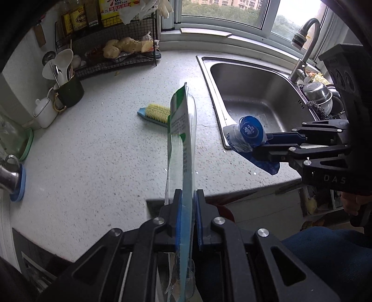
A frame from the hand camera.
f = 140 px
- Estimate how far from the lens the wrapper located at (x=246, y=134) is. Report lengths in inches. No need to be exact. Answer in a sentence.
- Looking through the camera, the wrapper located at (x=246, y=134) is about 5 inches away.
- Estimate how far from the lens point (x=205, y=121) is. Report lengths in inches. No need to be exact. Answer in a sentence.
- Looking through the camera, point (x=205, y=121) is about 12 inches away.
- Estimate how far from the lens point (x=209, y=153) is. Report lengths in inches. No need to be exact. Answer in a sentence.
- Looking through the camera, point (x=209, y=153) is about 11 inches away.
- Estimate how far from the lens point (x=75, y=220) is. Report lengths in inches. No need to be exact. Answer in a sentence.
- Looking through the camera, point (x=75, y=220) is about 8 inches away.
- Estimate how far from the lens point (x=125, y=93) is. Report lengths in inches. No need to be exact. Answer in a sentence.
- Looking through the camera, point (x=125, y=93) is about 13 inches away.
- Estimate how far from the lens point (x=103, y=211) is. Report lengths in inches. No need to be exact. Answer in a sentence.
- Looking through the camera, point (x=103, y=211) is about 8 inches away.
